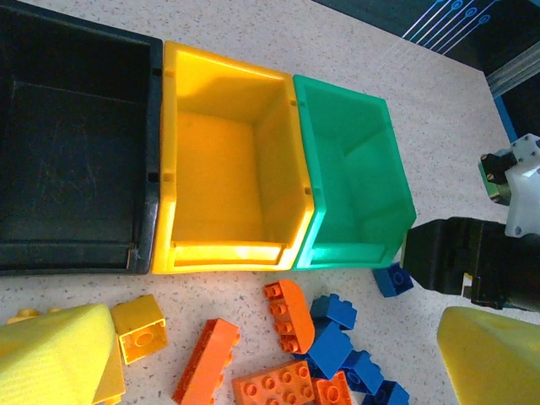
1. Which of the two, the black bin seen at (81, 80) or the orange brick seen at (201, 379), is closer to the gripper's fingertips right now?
the orange brick
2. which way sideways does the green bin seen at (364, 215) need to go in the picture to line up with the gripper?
left
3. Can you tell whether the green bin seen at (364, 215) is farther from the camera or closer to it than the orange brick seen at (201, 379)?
farther
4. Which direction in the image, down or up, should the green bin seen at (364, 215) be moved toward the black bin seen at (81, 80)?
up
